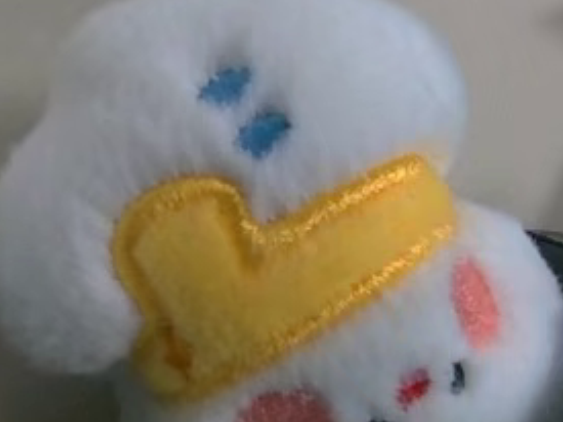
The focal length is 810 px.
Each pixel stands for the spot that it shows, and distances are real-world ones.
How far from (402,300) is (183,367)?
0.021 meters

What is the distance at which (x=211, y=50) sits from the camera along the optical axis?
8.3cm

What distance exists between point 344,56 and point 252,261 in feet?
0.078

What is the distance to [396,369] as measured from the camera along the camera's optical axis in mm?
76

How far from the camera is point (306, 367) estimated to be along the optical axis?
7.5cm

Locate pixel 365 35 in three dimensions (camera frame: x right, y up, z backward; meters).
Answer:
(0.009, 0.018, -0.086)

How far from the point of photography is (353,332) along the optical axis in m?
0.076

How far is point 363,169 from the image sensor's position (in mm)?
80

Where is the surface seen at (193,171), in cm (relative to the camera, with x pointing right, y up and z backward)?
(-0.9, 0.4, -7.8)

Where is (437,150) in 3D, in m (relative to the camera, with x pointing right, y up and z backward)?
(0.016, 0.006, -0.086)

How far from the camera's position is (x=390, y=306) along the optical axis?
0.077 meters

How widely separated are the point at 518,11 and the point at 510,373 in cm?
7.6

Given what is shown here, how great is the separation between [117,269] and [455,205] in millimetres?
35

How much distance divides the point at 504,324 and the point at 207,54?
4.0cm

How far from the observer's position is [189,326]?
7.5cm

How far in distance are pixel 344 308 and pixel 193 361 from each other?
1.5 cm

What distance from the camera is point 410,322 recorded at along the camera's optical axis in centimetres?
7.7

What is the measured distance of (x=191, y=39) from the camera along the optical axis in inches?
3.29
